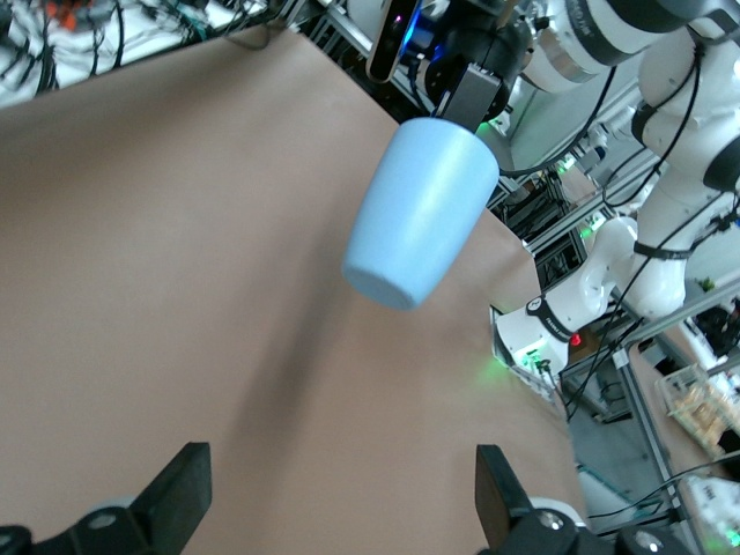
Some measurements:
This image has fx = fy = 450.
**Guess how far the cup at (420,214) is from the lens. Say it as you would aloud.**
Eleven inches

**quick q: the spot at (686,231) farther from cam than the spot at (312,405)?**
Yes

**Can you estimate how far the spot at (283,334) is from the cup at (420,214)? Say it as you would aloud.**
Sixteen inches

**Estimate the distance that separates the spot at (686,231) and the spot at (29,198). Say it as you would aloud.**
Thirty-eight inches

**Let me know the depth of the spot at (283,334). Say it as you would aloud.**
Twenty-five inches

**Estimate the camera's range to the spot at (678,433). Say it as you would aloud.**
Sixty-two inches

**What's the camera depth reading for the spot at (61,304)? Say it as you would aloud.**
Eighteen inches

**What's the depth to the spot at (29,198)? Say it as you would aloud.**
Twenty inches

